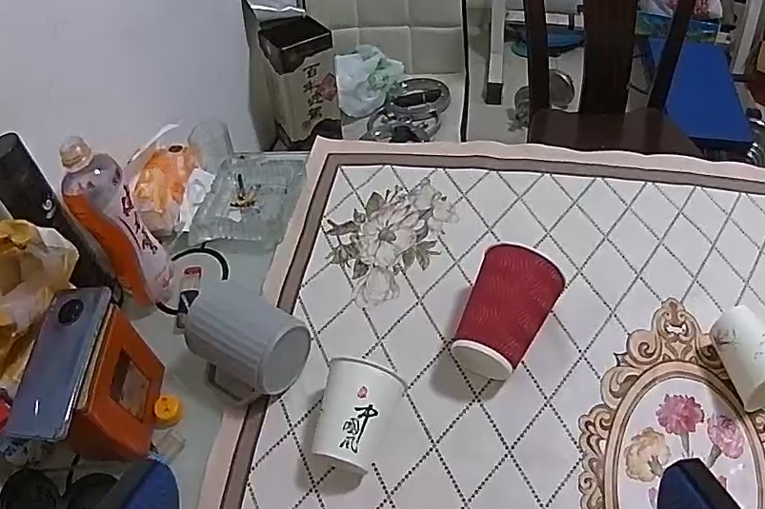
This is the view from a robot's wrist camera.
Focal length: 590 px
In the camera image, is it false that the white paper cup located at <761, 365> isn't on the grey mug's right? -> yes
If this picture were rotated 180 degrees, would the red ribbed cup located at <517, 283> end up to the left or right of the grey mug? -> left
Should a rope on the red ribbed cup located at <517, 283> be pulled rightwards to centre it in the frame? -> no
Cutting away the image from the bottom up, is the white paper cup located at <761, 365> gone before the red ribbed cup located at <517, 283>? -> yes
